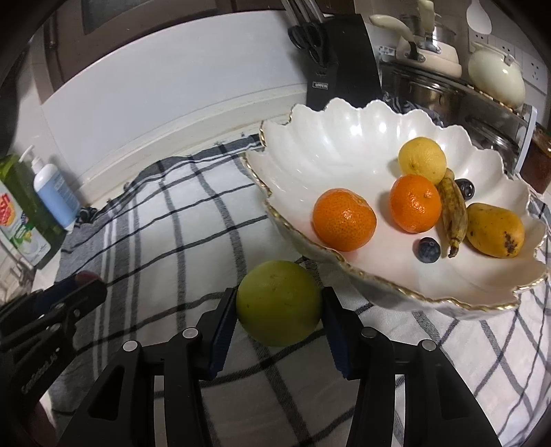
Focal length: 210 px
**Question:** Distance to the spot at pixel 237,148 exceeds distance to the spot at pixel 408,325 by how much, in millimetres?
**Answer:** 187 mm.

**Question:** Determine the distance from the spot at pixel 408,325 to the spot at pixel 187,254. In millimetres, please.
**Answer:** 190 mm.

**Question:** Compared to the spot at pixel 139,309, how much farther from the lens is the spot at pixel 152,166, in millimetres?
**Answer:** 136 mm.

